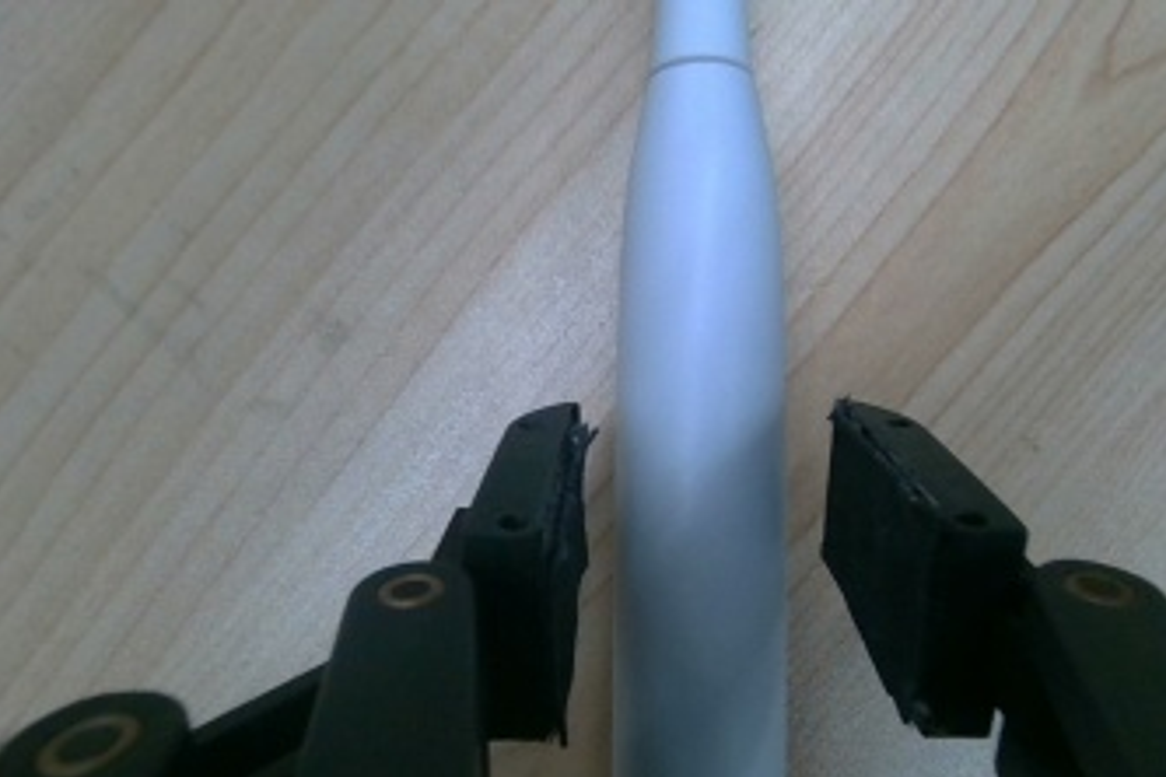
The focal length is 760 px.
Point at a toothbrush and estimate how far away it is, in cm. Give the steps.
Position in the image: (702, 393)
Opposite edges: (621, 420), (782, 420)
Size in the image = 782 - 621 = 161 px
Actual size ~ 1.9 cm
Distance from the camera = focal length * actual size / size in the image = 760 * 1.9 / 161 = 9.0 cm
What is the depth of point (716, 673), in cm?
8.6
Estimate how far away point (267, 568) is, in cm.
12.6
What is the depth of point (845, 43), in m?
0.123
